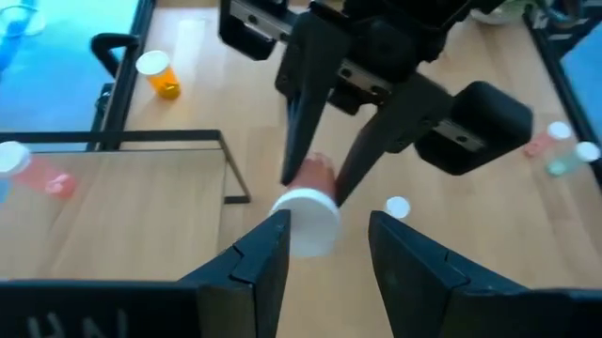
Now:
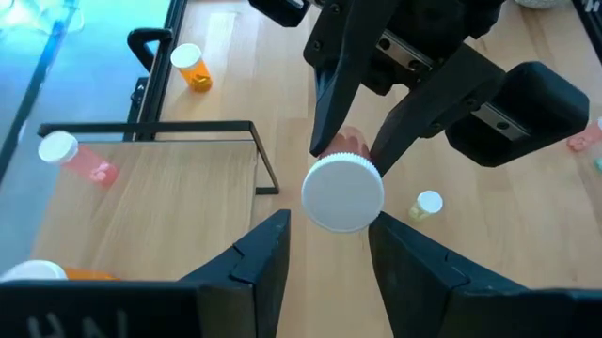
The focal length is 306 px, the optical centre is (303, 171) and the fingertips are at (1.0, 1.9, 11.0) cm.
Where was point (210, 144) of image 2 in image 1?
[177, 153]
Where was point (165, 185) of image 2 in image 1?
[128, 196]
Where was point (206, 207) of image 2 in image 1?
[172, 219]
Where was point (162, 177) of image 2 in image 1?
[125, 189]
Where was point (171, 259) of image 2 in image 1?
[139, 269]
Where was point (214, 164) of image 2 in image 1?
[182, 174]
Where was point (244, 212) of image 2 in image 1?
[212, 223]
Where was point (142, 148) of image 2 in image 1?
[104, 159]
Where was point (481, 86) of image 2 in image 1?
[433, 109]
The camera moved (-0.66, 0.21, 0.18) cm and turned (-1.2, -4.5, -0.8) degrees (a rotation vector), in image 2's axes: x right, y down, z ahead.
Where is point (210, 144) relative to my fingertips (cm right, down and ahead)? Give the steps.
Same point in image 1: (177, 153)
Lens distortion: small
Without the rotation = (177, 153) rotated by (1.2, 4.5, 0.8) degrees = (204, 146)
Shift in x = 204 - 210 = -6 px, too small to triangulate
Estimated depth ~ 30.4 cm
Right of the camera = (x - centre x) * depth / focal length = (210 - 303) * 30.4 / 306 = -9.2 cm
Down from the camera = (y - centre y) * depth / focal length = (144 - 171) * 30.4 / 306 = -2.7 cm
Offset = (right, down, depth) - fingertips = (-9.2, -2.7, 30.4) - (1.0, 1.9, 11.0) = (-10.2, -4.6, 19.4) cm
Between the fingers? no
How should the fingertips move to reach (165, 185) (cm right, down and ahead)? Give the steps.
Same point in image 1: (128, 196)
Lens distortion: small
Without the rotation = (128, 196) rotated by (1.2, 4.5, 0.8) degrees = (159, 187)
Shift in x = 159 - 165 = -6 px, too small to triangulate
Estimated depth ~ 29.1 cm
Right of the camera ~ -13.3 cm
Down from the camera ~ 1.3 cm
Offset = (right, down, depth) - fingertips = (-13.3, 1.3, 29.1) - (1.0, 1.9, 11.0) = (-14.3, -0.6, 18.1) cm
Between the fingers? no
